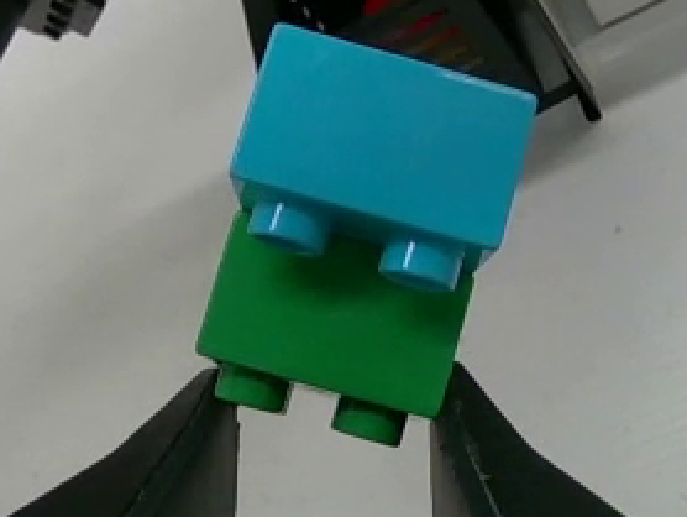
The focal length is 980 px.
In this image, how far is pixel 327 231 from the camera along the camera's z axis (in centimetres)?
11.9

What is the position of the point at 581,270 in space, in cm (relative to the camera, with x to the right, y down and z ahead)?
(10.7, 0.5, 43.7)

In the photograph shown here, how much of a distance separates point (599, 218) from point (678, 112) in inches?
2.35

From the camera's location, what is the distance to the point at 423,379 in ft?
0.41

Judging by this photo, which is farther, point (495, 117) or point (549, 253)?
point (549, 253)

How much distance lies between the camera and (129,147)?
2.008 feet

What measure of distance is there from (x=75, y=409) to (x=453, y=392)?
1.557 feet

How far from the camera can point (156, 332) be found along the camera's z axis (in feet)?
1.81

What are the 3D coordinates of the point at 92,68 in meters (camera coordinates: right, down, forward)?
(-0.167, -0.127, 0.656)

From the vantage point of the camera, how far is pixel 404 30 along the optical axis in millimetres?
378

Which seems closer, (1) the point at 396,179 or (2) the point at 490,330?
(1) the point at 396,179

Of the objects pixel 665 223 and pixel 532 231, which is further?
pixel 532 231

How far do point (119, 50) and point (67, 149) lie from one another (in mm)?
74

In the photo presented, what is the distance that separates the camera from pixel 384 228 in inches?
4.57

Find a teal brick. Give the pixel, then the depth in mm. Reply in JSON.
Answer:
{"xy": [384, 166], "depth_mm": 113}

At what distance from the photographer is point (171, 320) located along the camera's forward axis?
21.67 inches

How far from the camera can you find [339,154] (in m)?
0.11

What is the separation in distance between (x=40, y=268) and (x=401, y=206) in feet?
1.79

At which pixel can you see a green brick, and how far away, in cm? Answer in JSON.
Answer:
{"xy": [329, 322], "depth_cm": 12.5}
